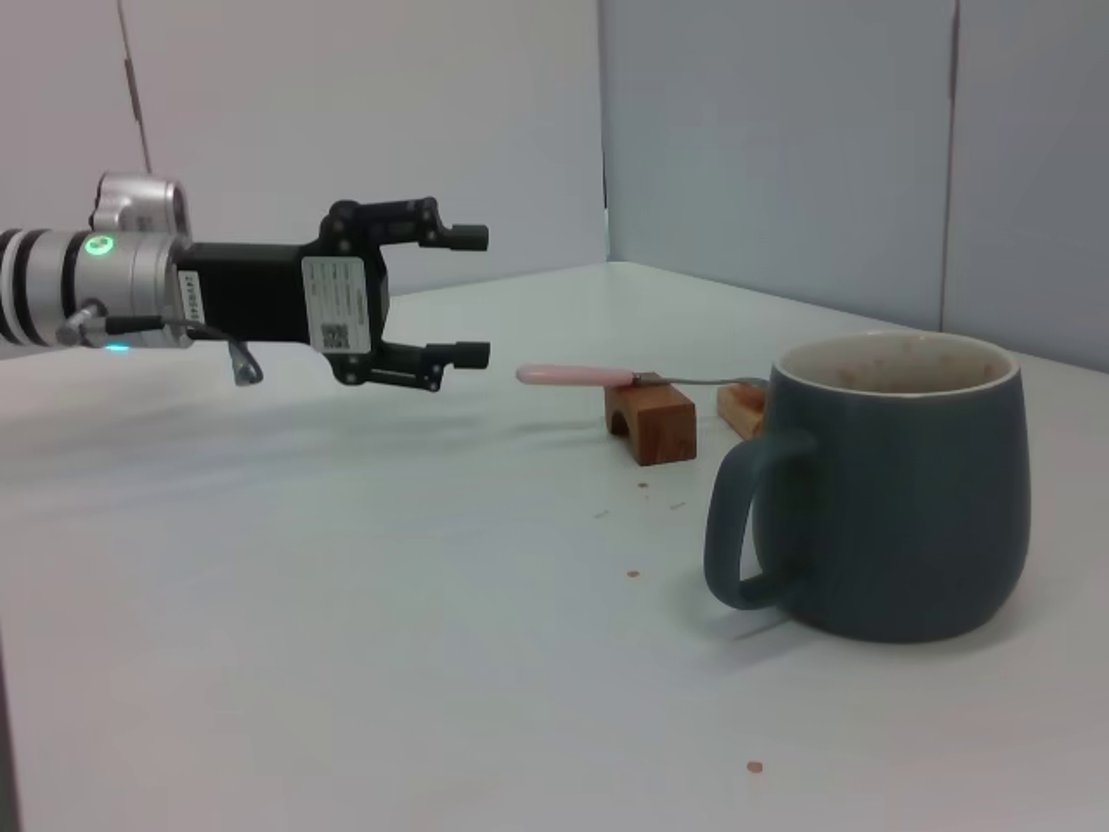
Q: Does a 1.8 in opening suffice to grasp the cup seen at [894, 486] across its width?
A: nope
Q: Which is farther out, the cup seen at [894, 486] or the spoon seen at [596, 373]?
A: The farther one is the spoon.
